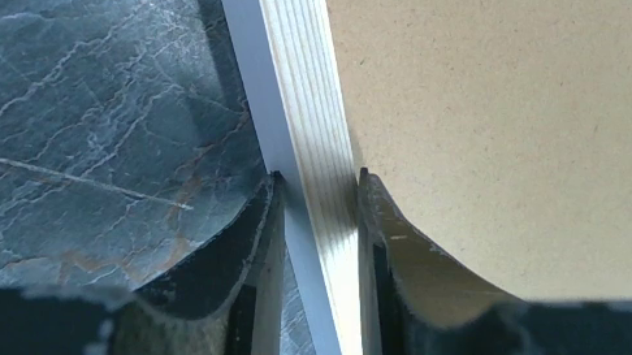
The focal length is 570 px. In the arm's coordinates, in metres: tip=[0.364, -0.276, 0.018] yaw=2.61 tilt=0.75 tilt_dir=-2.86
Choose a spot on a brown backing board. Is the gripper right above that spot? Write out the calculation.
Brown backing board: pixel (562, 38)
Going straight down, the gripper lands at: (302, 170)
Error right in the image ~ 0.102 m
Error up in the image ~ 0.026 m
Image right, in the arm's axes = (cos(yaw), sin(yaw)) = (cos(2.61), sin(2.61)) = (-0.862, 0.507)
Image up, in the arm's axes = (-sin(yaw), cos(yaw)) = (-0.507, -0.862)
Move = error right * image right + error up * image up = 0.102 * (-0.862, 0.507) + 0.026 * (-0.507, -0.862) = (-0.101, 0.029) m
New position = tip + move = (0.364, -0.276) + (-0.101, 0.029) = (0.263, -0.247) m
Distance to move = sqrt((-0.101)**2 + 0.029**2) = 0.105 m
Lined up (within 0.02 m)? 0.105 >= 0.02, so no
